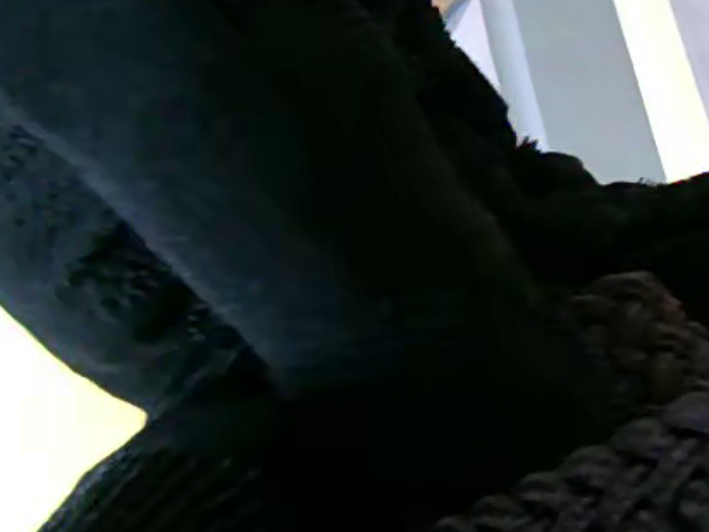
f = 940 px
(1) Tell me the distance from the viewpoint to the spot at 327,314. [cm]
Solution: roughly 8.2 cm
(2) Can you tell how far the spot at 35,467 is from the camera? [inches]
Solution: roughly 21.7 in
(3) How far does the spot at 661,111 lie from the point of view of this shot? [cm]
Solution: roughly 48.8 cm
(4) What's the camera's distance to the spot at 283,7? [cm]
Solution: roughly 8.0 cm
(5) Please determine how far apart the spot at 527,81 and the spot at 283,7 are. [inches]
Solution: roughly 18.4 in
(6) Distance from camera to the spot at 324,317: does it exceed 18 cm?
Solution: no
